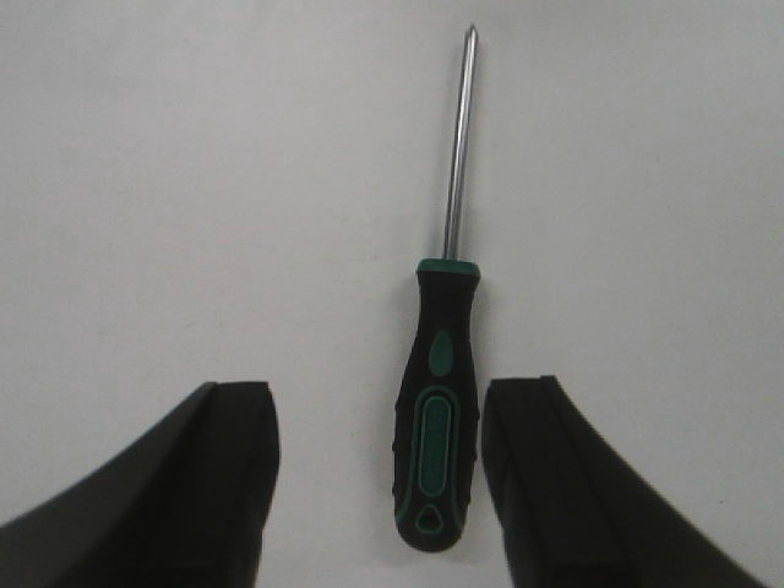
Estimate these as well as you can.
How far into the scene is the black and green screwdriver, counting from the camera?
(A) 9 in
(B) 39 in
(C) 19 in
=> (A)
